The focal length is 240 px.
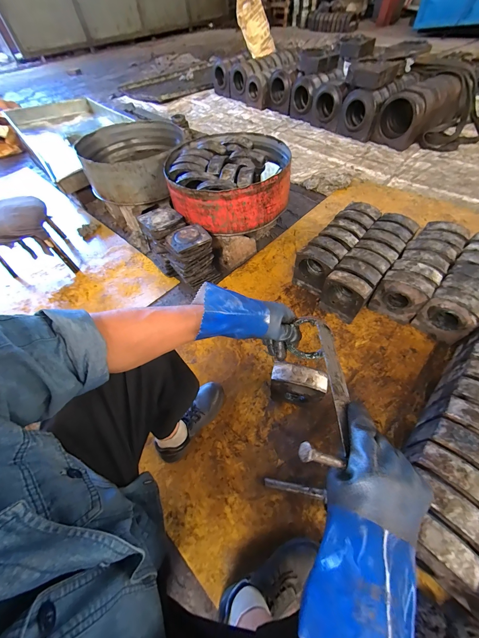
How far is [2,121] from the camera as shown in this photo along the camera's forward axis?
1823 mm

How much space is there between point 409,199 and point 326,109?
113.7 centimetres

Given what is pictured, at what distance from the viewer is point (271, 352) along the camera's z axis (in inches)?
19.97

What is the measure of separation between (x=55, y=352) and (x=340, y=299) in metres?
0.957

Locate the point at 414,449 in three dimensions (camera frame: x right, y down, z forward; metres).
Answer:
(0.458, 0.342, 0.639)

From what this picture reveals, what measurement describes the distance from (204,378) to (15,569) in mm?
744

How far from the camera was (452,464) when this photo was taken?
0.564 m

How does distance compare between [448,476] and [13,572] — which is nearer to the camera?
[13,572]

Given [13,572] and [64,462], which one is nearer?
[13,572]

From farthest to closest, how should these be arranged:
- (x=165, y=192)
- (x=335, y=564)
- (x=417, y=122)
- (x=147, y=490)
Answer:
1. (x=417, y=122)
2. (x=165, y=192)
3. (x=147, y=490)
4. (x=335, y=564)

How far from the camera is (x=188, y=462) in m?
0.765

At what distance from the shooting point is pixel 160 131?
1445 mm

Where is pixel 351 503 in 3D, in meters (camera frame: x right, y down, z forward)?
(0.117, 0.193, 0.255)

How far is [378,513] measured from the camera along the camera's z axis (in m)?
0.242

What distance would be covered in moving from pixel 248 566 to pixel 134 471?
0.455m

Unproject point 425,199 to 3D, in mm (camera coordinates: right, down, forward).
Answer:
(1101, -708, 1443)

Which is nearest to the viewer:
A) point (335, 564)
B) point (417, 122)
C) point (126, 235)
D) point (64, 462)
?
point (335, 564)

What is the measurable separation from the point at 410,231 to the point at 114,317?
3.923 ft

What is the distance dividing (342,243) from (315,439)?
0.768m

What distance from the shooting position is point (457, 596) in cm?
55.5

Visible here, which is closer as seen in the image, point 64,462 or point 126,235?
point 64,462

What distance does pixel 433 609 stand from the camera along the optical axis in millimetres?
544

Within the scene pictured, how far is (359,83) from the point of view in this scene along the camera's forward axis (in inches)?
67.38
